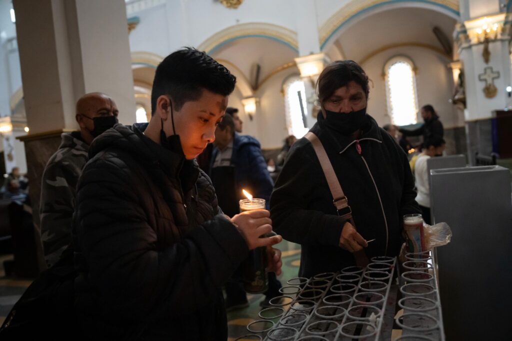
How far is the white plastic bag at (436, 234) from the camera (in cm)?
183.9
